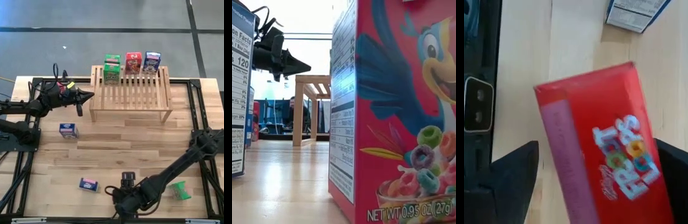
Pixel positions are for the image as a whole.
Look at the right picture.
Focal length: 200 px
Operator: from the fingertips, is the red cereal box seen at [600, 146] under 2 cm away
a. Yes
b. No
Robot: b
